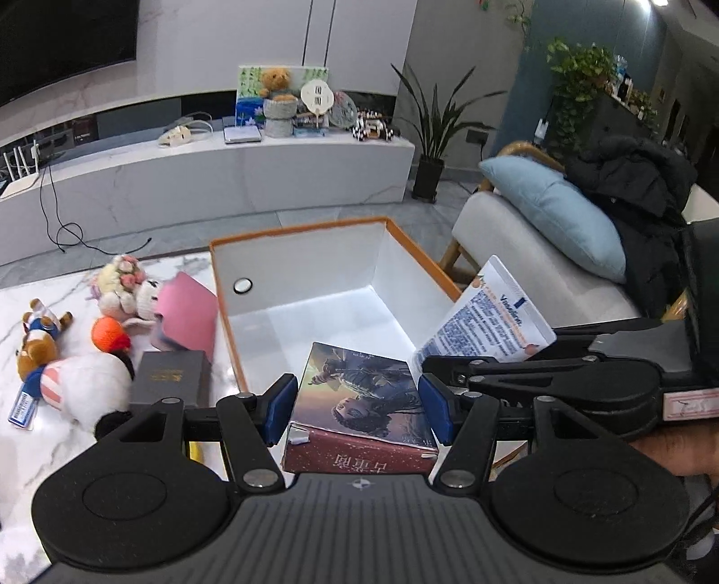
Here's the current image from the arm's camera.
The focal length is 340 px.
How far into the scene is point (305, 35), counting from the camera?
41.9 inches or so.

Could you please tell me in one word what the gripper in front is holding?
Box

Please determine how far apart the orange-rimmed white bin at (297, 238) and the spot at (362, 406) are.
approx 10.5 inches

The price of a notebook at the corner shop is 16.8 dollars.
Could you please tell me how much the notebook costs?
The notebook costs 16.8 dollars.

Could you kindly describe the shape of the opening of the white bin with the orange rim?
The opening of the bin is rectangular.

From the camera, how far is point (569, 205)?
I'd say 22.5 inches.

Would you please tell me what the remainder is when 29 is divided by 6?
The remainder is 5

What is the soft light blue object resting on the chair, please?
It is a cushion.

Does the orange-rimmed white bin at (297, 238) sit beyond the 30 inches mark from the camera? (Y/N)
N

